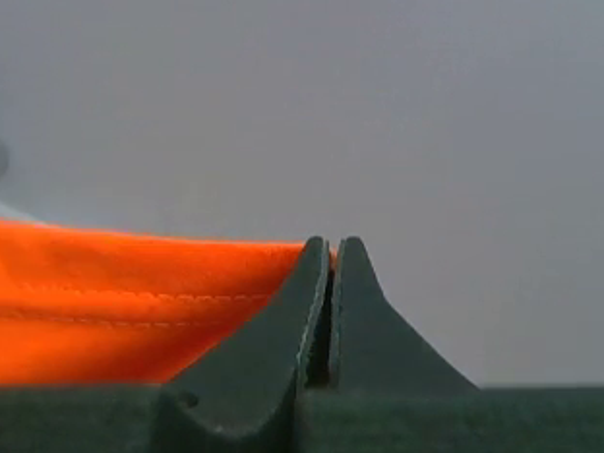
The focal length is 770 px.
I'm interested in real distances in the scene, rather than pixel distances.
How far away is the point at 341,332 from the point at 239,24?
0.61 meters

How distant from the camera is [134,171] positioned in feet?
2.71

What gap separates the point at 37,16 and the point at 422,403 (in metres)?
0.79

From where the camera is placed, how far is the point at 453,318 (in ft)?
2.56

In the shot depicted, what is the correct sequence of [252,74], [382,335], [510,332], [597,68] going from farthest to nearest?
[510,332], [252,74], [597,68], [382,335]

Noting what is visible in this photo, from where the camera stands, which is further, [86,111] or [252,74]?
[86,111]

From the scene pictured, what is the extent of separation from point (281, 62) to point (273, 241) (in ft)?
0.67

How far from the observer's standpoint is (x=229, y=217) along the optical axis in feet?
2.67

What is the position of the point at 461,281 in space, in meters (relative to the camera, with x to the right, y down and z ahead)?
(0.158, 0.054, 0.752)

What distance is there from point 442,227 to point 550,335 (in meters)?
0.16

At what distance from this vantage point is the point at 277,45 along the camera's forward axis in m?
0.67

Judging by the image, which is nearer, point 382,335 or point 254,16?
point 382,335

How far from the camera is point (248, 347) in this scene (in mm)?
95

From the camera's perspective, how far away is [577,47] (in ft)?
1.88

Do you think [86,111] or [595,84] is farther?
[86,111]

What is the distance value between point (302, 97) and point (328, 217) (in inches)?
5.17

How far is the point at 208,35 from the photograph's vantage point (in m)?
0.69

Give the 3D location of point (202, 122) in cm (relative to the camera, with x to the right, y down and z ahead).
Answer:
(-9.7, -10.2, 75.5)

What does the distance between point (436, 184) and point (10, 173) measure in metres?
0.49

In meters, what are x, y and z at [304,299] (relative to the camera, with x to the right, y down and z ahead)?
(0.001, 0.010, 0.112)

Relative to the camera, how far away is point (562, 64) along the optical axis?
0.59 m

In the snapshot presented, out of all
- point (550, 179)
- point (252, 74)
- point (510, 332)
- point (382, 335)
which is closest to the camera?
point (382, 335)

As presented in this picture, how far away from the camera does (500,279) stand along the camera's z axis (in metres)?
0.73
